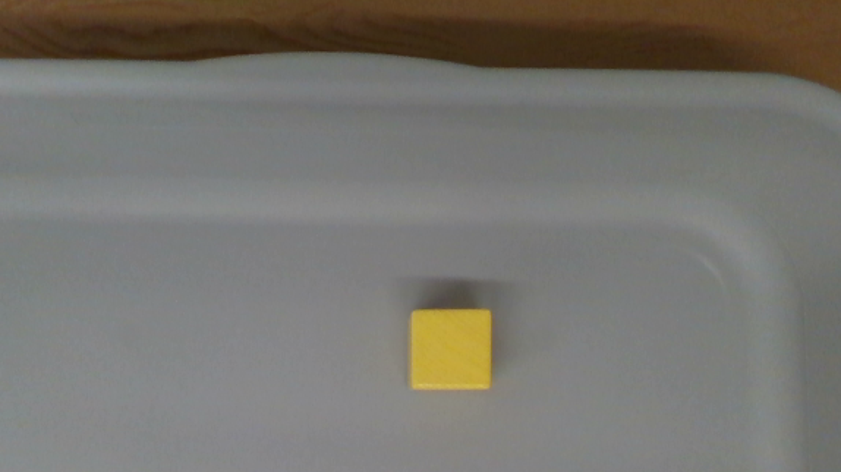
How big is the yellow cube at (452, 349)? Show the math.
Real size ≈ 4.4 cm
Edges: (409, 349), (490, 349)
Size in pixels = 490 − 409 = 81 px
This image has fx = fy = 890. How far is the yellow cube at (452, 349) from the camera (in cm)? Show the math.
Depth = focal length × real size ÷ size in pixels = 890 × 4.4 ÷ 81 = 48.3 cm
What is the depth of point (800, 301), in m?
0.529
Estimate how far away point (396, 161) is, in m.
0.537
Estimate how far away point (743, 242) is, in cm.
53.9
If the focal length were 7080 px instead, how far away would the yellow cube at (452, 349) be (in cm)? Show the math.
Depth = focal length × real size ÷ size in pixels = 7080 × 4.4 ÷ 81 = 384.6 cm
